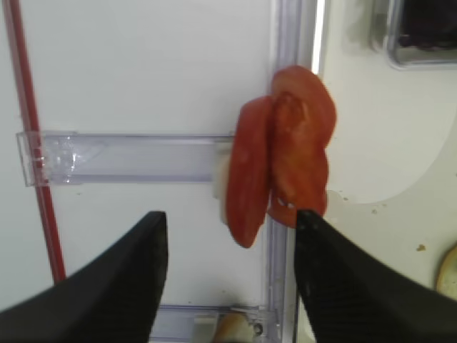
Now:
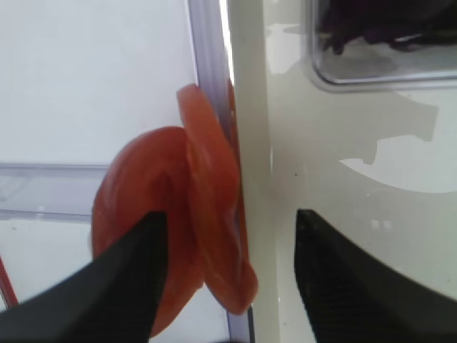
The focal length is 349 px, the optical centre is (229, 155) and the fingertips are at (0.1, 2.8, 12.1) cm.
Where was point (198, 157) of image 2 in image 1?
[304, 112]
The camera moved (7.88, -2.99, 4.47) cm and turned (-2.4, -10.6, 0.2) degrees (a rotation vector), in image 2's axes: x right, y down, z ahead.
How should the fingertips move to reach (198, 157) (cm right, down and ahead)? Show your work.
Match in image 1: (304, 112)
Lens distortion: small
Corrected for the turn = (304, 112) rotated by (2.4, 10.6, -0.2) degrees = (376, 94)
Disparity in x = 376 − 198 = 178 px
Pixels from centre = 376 − 229 = 147 px
Depth = (focal length × move right − pixels from centre × move ahead) ÷ disparity = (349 × 7.88 − 147 × 4.47) ÷ 178 = (2750.12 − 657.09) ÷ 178 = 2093.03 ÷ 178 = 11.8 cm
Right of the camera = (x − centre x) × depth ÷ focal length = (198 − 229) × 11.8 ÷ 349 = -1.0 cm
Down from the camera = (y − centre y) × depth ÷ focal length = (157 − 155) × 11.8 ÷ 349 = 0.1 cm
Offset = (right, down, depth) − fingertips = (-1.0, 0.1, 11.8) − (0.1, 2.8, 12.1) = (-1.1, -2.7, -0.3) cm
Between the fingers? no
